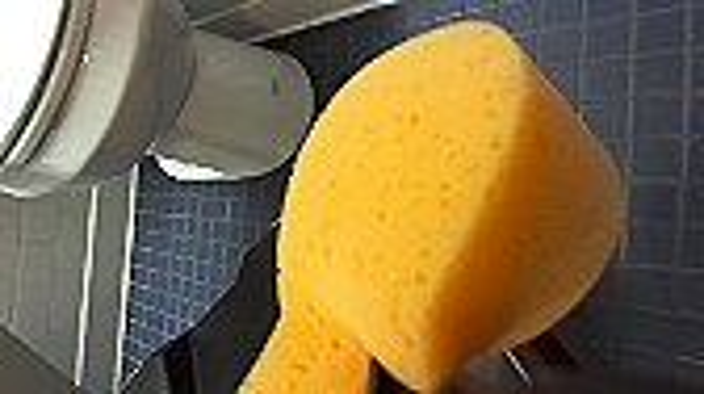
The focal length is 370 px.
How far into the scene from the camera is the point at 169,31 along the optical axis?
0.427m

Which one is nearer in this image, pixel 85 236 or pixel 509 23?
pixel 509 23

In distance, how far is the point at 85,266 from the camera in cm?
101.2

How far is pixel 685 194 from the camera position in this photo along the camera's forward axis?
1.382 ft

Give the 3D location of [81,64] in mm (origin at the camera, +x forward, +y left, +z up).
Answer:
(361, 259, 135)

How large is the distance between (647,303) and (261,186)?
67.2cm

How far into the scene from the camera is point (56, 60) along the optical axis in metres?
0.350

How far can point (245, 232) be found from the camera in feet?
2.698

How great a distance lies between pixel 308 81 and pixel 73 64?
0.425m

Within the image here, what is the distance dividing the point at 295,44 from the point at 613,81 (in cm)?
57.8

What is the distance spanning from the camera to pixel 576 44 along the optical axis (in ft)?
1.600

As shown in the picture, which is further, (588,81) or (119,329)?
(119,329)

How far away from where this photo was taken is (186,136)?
60.6 cm

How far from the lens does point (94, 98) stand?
38.3 centimetres

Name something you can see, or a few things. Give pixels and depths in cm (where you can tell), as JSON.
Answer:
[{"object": "sponge", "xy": [450, 199]}, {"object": "floor", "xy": [660, 94], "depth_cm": 43.7}]

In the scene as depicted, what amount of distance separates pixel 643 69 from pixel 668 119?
6.9cm

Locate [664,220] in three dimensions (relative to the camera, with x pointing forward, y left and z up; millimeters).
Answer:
(430, -382, -23)

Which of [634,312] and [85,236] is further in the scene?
[85,236]
